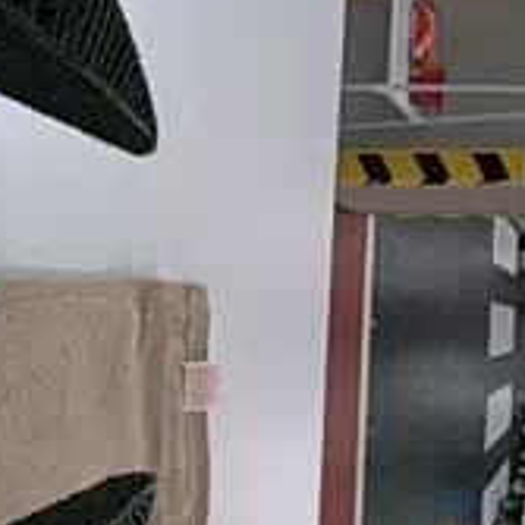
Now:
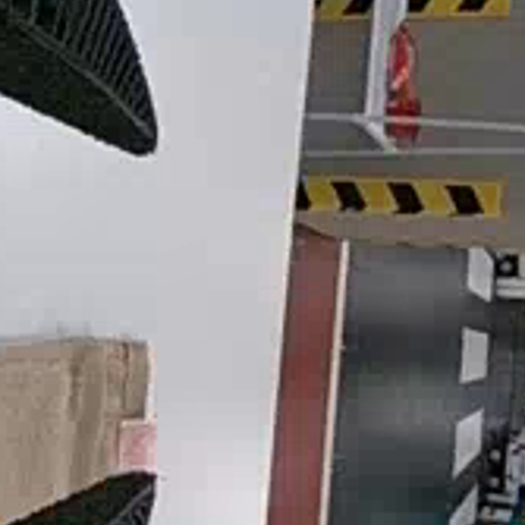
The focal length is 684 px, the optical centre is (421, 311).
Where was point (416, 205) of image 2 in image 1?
[442, 175]
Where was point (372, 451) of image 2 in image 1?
[404, 428]
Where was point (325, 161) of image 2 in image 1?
[351, 134]
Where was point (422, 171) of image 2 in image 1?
[448, 140]
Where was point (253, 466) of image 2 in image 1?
[306, 418]
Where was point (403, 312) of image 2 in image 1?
[431, 287]
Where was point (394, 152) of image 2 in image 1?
[419, 121]
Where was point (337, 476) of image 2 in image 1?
[372, 450]
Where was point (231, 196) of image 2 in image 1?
[277, 146]
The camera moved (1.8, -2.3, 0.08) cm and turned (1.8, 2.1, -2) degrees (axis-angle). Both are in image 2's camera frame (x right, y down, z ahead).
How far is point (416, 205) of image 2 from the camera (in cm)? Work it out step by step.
Match in image 1: (442, 175)
Lens distortion: small
Without the rotation = (442, 175) rotated by (-1.8, -2.1, 2) degrees = (421, 198)
Disparity in y = 198 − 205 = -7 px, too small to triangulate
Depth by eye ≈ 215.0 cm
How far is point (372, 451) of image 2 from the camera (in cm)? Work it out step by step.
Match in image 1: (404, 428)
Lens distortion: small
Without the rotation = (404, 428) rotated by (-1.8, -2.1, 2) degrees = (374, 449)
Disparity in x = 374 − 372 = 2 px, too small to triangulate
Depth by eye ≈ 381.5 cm
